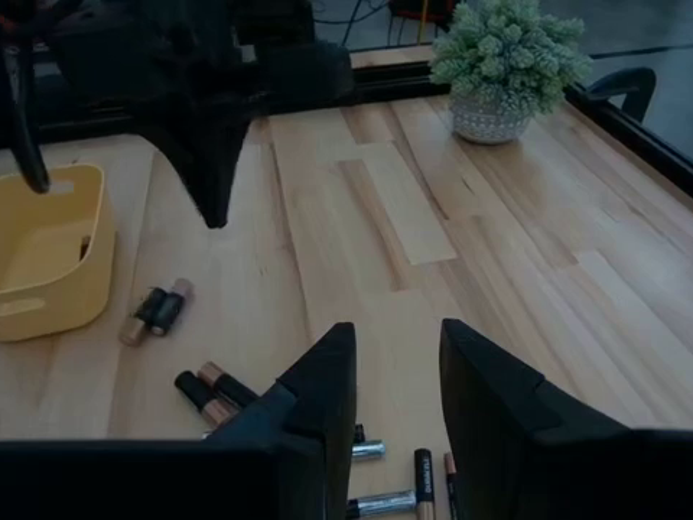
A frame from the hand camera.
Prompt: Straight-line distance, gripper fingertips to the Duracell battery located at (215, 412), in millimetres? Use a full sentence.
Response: The distance from the fingertips to the Duracell battery located at (215, 412) is 215 millimetres.

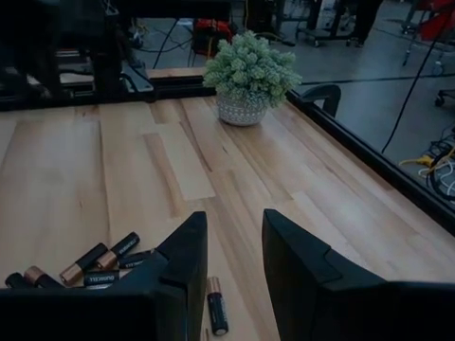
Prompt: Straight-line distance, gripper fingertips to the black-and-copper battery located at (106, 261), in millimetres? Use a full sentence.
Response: The distance from the fingertips to the black-and-copper battery located at (106, 261) is 224 millimetres.

